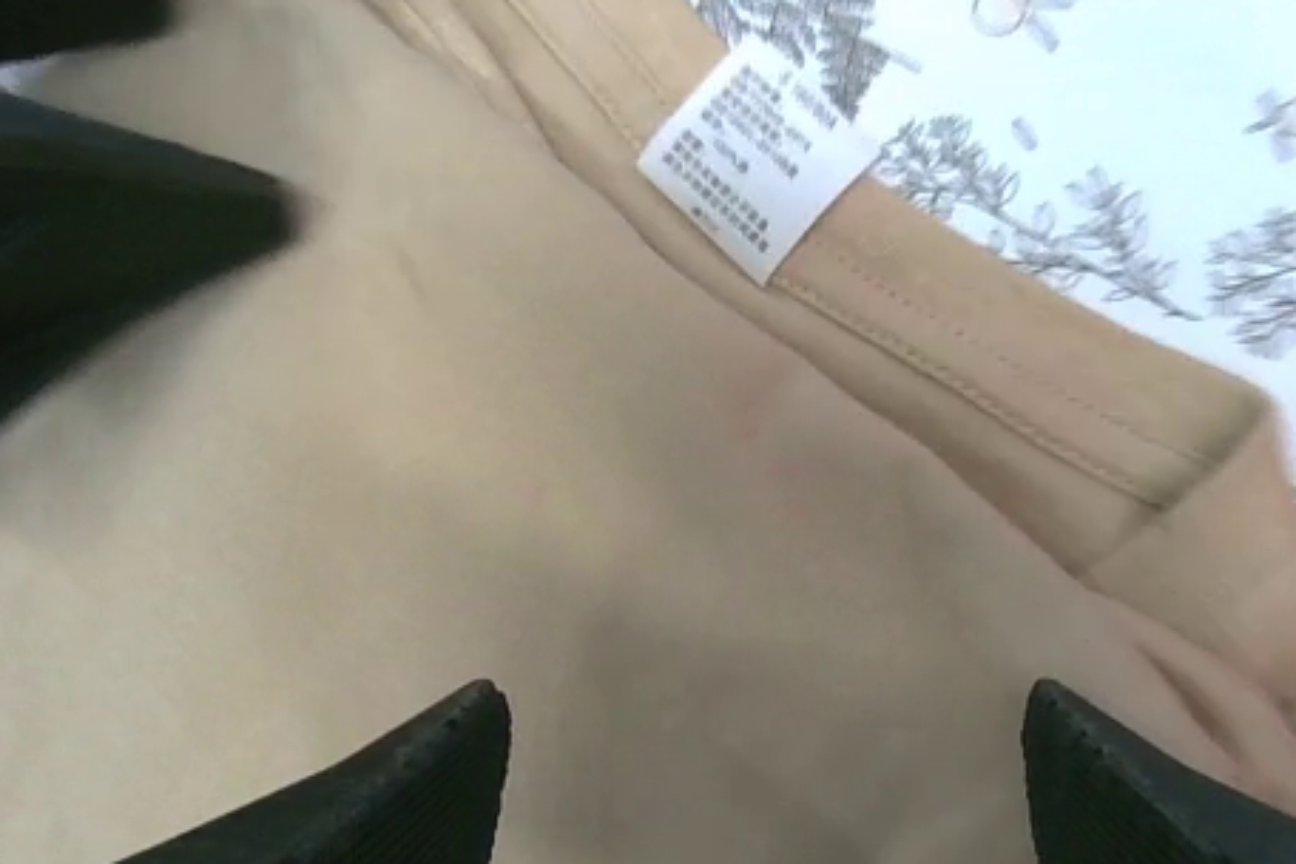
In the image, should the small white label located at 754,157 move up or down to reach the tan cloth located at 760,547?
Down

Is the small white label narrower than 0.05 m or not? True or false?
True

